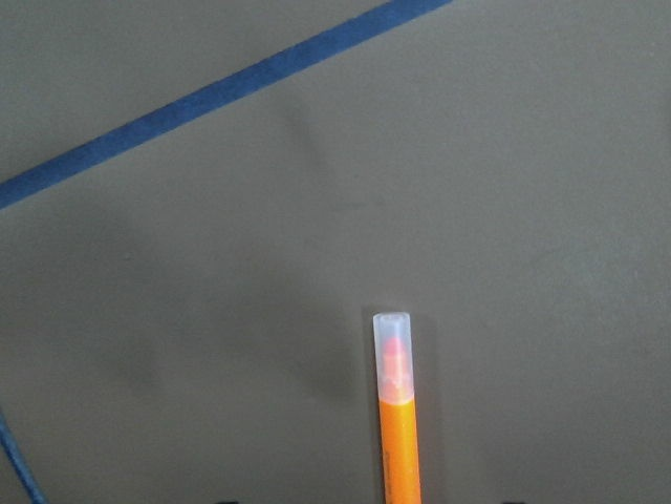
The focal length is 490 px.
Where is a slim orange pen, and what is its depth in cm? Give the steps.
Position in the image: (394, 382)
Edge pixels: (379, 409), (414, 407)
Size in pixels = √((414 - 379)² + (409 - 407)²) = 35 px
Real size ≈ 1.5 cm
Distance from the camera = focal length × real size / size in pixels = 490 × 1.5 / 35 = 21.0 cm
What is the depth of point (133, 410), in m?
0.227
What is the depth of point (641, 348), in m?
0.212
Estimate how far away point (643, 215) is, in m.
0.204
